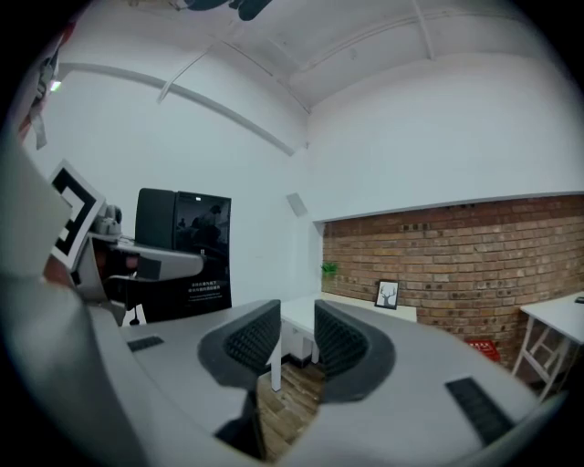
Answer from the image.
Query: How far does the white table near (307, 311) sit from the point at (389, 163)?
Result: about 117.4 cm
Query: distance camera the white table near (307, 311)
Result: about 78.9 cm
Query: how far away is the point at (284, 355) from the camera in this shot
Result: about 102.9 cm
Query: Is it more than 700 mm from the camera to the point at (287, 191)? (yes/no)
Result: yes
